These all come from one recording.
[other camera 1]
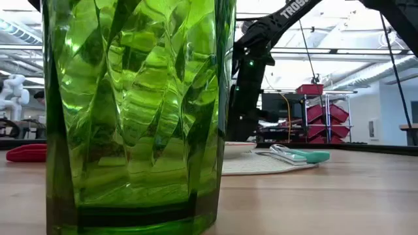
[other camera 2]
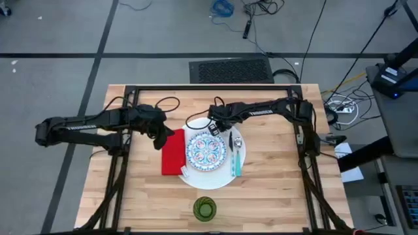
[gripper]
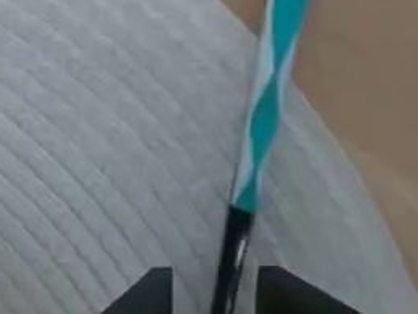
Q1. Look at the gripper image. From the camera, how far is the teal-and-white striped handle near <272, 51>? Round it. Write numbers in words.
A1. Eleven centimetres.

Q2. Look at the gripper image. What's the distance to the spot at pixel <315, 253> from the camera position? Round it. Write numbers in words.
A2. Eleven centimetres.

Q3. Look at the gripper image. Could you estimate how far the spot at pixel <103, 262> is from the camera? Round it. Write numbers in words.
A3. Eleven centimetres.

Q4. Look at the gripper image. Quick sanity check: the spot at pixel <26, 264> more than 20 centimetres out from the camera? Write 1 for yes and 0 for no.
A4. 0

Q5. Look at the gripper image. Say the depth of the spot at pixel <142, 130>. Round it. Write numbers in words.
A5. Eleven centimetres.

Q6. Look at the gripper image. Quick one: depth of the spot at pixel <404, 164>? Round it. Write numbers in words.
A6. Twelve centimetres.

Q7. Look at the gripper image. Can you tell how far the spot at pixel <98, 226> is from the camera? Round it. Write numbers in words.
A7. Eleven centimetres.

